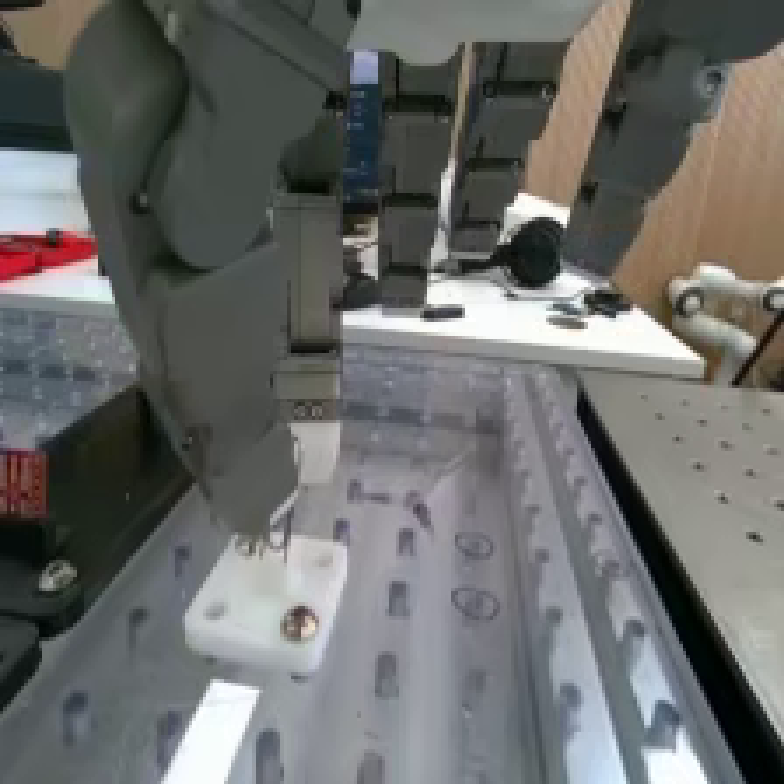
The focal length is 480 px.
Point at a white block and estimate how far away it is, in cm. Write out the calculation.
Location: (264, 610)
Edges: (205, 582), (334, 615)
Size in pixels = sqrt((334 - 205)^2 + (615 - 582)^2) = 133 px
True size ≈ 4.0 cm
Depth = focal length * true size / size in pixels = 480 * 4.0 / 133 = 14.4 cm
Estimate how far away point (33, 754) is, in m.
0.107
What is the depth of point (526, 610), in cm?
15.2
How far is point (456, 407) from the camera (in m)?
0.279
